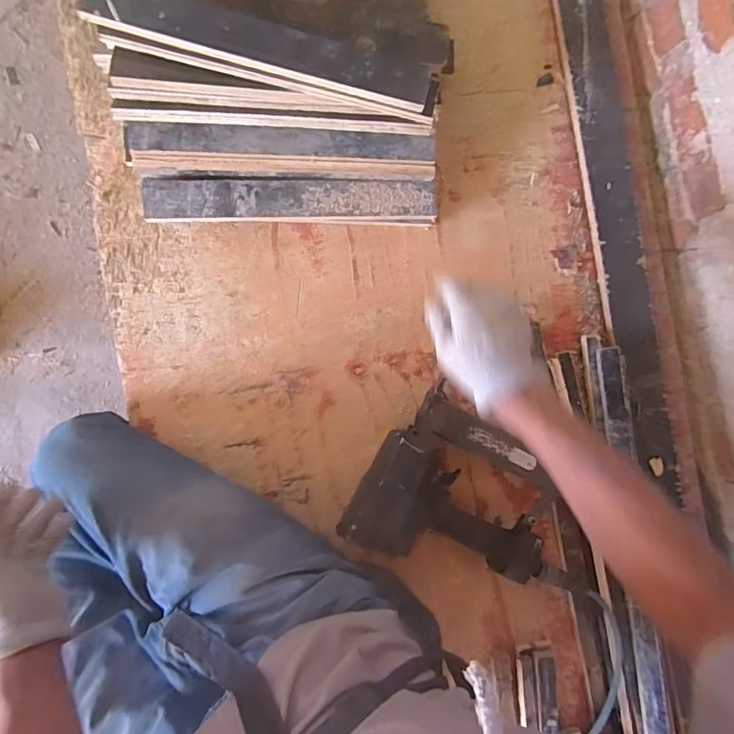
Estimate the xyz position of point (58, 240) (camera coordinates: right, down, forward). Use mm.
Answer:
(-793, -326, 1205)

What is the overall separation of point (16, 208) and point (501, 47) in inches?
47.12

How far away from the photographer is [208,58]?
0.522 metres

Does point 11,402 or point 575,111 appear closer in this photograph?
point 575,111

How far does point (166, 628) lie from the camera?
521 mm

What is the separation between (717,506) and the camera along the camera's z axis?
0.752 m

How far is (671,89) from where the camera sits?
67.4 centimetres

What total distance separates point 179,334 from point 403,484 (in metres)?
0.352

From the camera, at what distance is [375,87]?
51.9 cm

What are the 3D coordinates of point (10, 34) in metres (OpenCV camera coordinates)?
(-0.883, -0.824, 1.163)

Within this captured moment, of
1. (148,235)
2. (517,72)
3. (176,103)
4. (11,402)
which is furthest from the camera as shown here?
(11,402)

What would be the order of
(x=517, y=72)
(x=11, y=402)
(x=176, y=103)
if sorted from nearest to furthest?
(x=176, y=103) → (x=517, y=72) → (x=11, y=402)

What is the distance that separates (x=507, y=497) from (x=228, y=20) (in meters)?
0.686

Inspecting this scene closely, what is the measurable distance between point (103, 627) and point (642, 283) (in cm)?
85.8

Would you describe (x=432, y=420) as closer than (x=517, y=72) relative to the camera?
Yes

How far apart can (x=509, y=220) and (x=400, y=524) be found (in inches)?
17.70

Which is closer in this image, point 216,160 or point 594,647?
point 216,160

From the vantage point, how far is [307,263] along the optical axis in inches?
25.11

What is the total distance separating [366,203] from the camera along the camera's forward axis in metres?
0.618

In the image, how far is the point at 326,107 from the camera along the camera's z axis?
1.820 ft

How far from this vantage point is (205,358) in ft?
2.049

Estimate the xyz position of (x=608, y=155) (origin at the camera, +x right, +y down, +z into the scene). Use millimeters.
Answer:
(353, -309, 685)

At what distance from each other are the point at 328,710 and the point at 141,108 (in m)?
0.656
